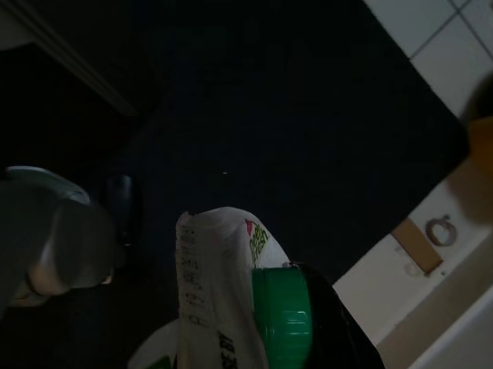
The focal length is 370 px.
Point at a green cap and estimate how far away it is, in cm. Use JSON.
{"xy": [281, 322], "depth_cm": 7.1}
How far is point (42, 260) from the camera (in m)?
0.252
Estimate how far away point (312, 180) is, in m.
0.685
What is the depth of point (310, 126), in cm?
67.6
